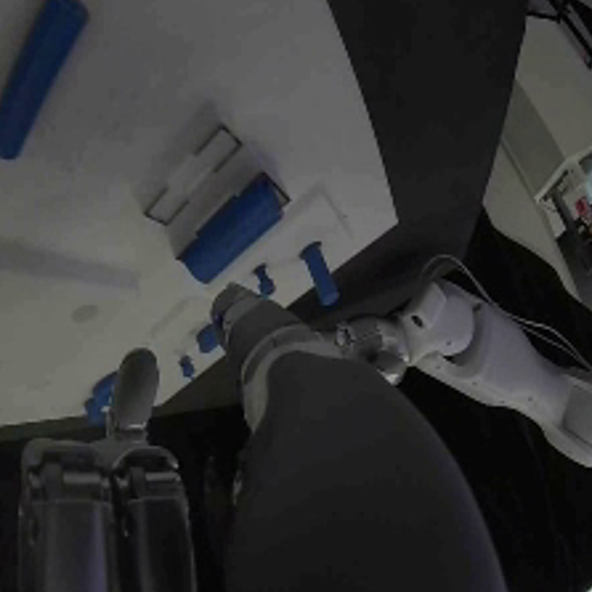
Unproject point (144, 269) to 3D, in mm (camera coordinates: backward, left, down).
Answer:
(-215, 95, -16)

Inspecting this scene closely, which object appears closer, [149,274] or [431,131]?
[149,274]

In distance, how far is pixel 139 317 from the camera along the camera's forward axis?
0.268 meters

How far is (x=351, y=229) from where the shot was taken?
35.3cm

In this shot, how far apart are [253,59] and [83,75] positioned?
73 millimetres

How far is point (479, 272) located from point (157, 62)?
1.452m

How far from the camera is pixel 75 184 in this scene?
5.57 inches

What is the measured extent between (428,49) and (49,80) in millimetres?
205

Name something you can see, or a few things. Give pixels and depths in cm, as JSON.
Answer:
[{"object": "blue cylinder", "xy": [35, 67], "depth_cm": 8.8}]

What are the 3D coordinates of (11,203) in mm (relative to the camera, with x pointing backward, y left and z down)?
(-123, 118, -40)

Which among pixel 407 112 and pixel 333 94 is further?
pixel 407 112

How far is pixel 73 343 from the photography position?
22.8cm

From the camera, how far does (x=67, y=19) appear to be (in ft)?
0.280

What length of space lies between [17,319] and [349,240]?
0.300 metres

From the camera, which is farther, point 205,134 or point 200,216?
point 200,216

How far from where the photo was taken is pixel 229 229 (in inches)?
7.67

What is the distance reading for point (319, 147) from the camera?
22.9 centimetres

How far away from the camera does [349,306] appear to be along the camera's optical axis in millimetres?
596
